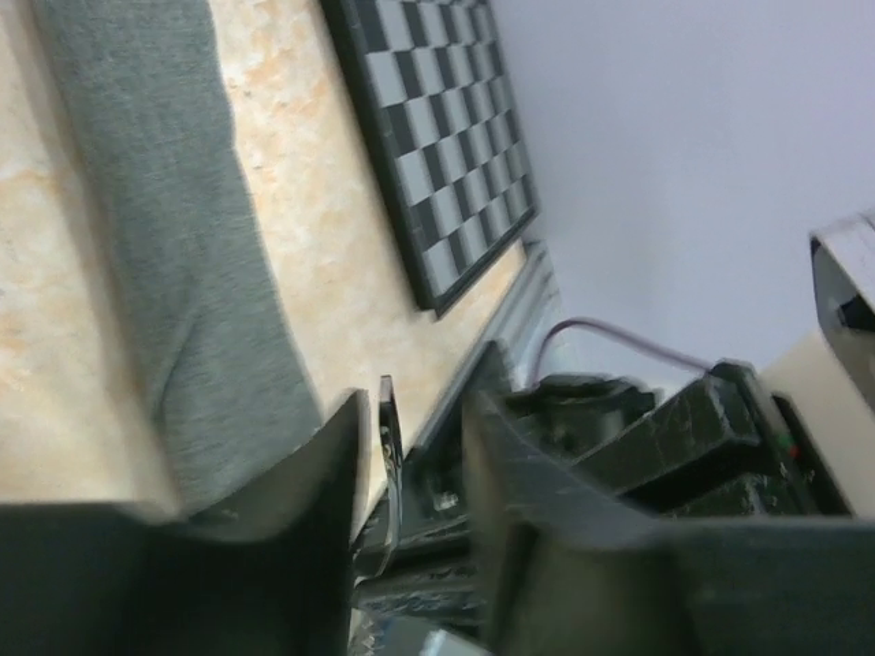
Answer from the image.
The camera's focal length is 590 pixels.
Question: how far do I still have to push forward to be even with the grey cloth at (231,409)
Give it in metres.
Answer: 0.059m.

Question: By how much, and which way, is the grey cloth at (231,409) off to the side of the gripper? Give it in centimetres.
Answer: Left 8.2cm.

